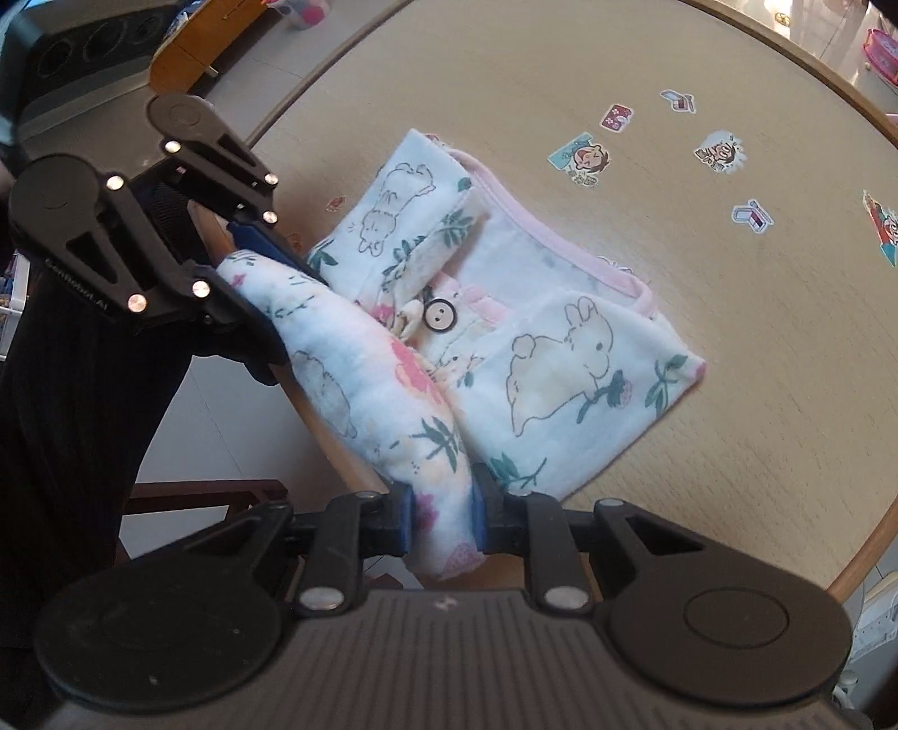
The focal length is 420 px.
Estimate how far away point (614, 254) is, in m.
0.186
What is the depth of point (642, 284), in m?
0.162
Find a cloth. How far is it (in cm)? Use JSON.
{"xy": [366, 383], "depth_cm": 15.2}
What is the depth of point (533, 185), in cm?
20.7
